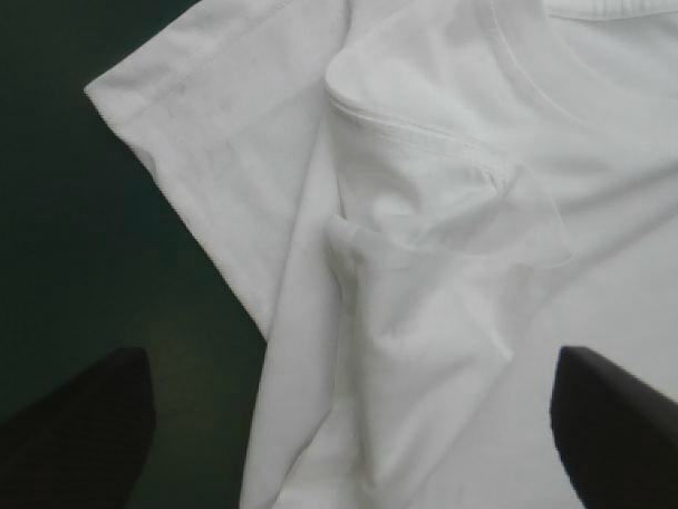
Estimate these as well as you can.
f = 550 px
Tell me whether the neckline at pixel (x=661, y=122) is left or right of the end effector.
Right

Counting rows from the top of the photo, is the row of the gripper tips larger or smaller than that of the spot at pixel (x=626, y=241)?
Larger

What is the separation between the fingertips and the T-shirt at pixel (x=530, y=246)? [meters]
0.152 meters

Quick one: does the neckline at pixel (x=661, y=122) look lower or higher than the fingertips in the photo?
Higher

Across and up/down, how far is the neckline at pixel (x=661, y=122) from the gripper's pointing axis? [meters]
Right by 0.132 meters and up by 0.035 meters

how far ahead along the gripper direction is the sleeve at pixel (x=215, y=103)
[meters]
0.158 meters

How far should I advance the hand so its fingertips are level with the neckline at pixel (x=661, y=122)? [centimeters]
13.9 centimeters

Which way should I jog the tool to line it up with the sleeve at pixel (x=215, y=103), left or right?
Left

